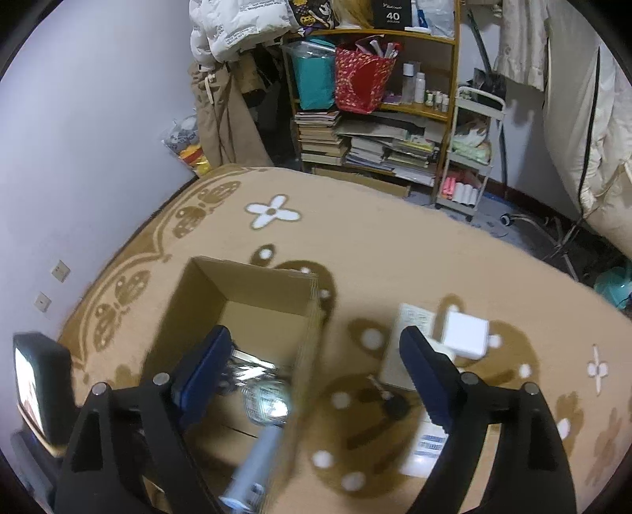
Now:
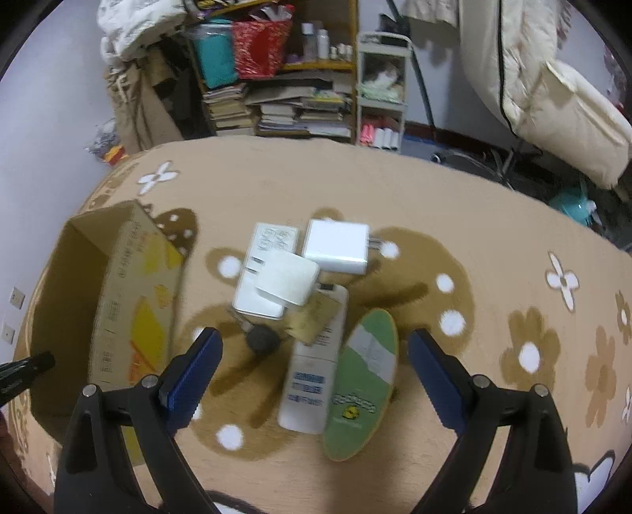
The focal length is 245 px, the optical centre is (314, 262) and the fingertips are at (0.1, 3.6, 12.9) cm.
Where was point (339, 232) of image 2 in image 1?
[469, 325]
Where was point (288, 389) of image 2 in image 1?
[415, 447]
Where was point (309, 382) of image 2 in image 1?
[433, 441]
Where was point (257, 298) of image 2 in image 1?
[401, 374]
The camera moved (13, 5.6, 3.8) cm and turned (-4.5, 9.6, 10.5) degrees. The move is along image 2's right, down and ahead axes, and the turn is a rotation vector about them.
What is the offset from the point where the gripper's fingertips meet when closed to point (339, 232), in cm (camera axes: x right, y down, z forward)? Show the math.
In image 1: (469, 325)
Lens distortion: too large to triangulate
Depth: about 24.8 cm
Right of the camera = (x - centre x) * depth / focal length = (339 - 314) * 24.8 / 245 = 2.5 cm
Down from the camera = (y - centre y) * depth / focal length = (232 - 262) * 24.8 / 245 = -3.0 cm
Offset = (right, down, depth) - fingertips = (2.5, -3.0, 24.8) - (0.1, 3.6, 12.9) = (2.4, -6.6, 11.9) cm
Between the fingers? no
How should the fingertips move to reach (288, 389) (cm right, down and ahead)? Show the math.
In image 1: (415, 447)
Lens distortion: too large to triangulate
Depth: about 18.3 cm
Right of the camera: about -2.1 cm
Down from the camera: about 10.5 cm
Offset = (right, down, depth) - fingertips = (-2.1, 10.5, 18.3) - (0.1, 3.6, 12.9) = (-2.2, 6.9, 5.4) cm
Between the fingers? no
